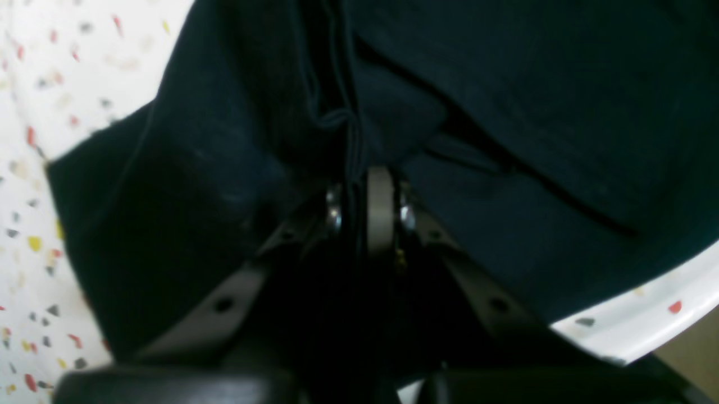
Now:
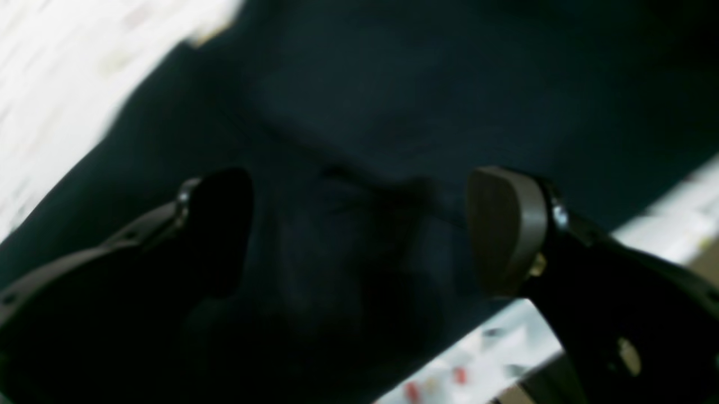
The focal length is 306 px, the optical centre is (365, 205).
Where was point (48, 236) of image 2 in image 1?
[142, 152]
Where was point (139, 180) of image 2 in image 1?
[247, 107]
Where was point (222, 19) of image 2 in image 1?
out of view
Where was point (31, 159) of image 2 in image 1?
[121, 75]
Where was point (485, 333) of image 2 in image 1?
[578, 318]
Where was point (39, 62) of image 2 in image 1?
out of view
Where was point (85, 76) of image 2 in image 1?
out of view
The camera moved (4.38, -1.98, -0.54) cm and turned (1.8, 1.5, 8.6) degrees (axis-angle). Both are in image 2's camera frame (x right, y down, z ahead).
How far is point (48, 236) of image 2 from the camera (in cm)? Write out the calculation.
In image 1: (142, 152)
Lens distortion: small
With the camera's turn undone = (142, 152) rotated by (-1.8, -1.5, -8.6) degrees = (125, 196)
Shift in x = 125 - 48 = 77 px
Pixels from centre = 125 - 365 = -240 px
Depth = (focal length * move right - pixels from centre * move ahead) / shift = (306 * 4.38 - (-240) * (-0.54)) / 77 = (1340.28 - 129.6) / 77 = 1210.68 / 77 = 15.7 cm
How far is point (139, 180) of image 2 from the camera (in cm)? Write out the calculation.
In image 1: (247, 107)
Lens distortion: small
With the camera's turn undone = (247, 107) rotated by (-1.8, -1.5, -8.6) degrees = (226, 136)
Shift in x = 226 - 139 = 87 px
Pixels from centre = 226 - 365 = -139 px
Depth = (focal length * move right - pixels from centre * move ahead) / shift = (306 * 4.38 - (-139) * (-0.54)) / 87 = (1340.28 - 75.06) / 87 = 1265.22 / 87 = 14.5 cm
